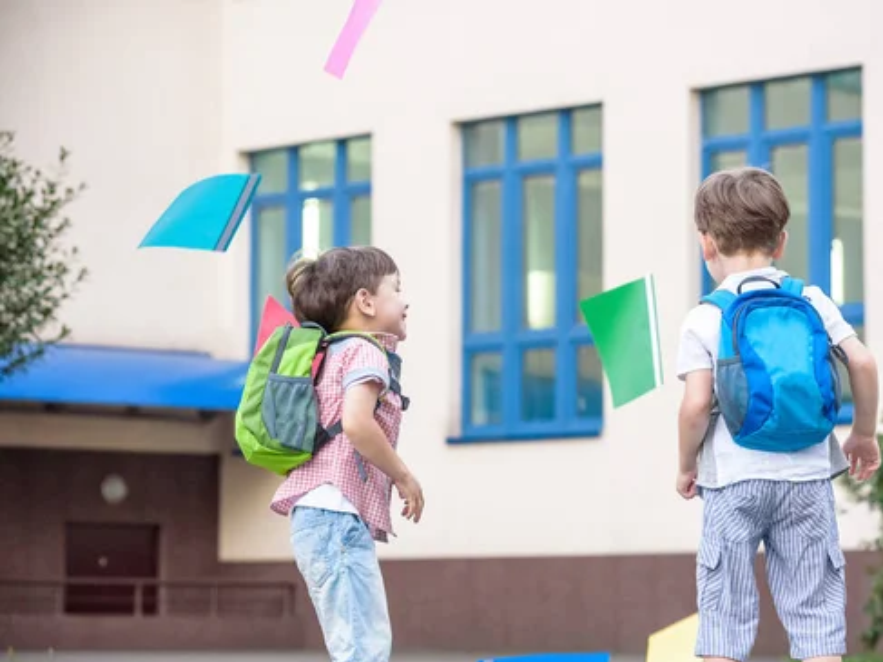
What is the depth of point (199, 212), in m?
11.890
